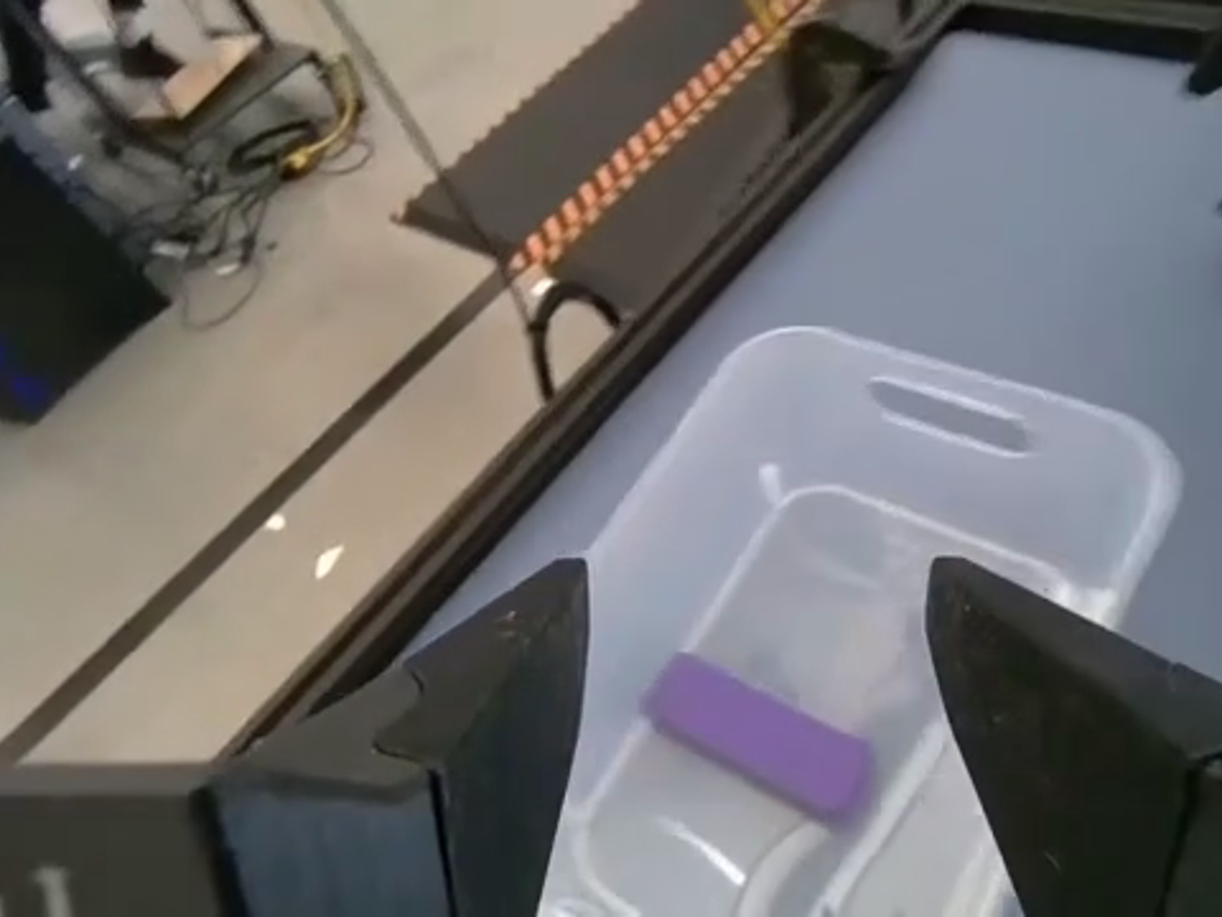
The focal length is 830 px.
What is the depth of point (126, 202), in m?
2.300
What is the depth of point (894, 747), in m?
0.273
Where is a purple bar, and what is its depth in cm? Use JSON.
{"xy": [752, 734], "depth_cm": 26.9}
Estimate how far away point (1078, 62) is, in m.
0.457
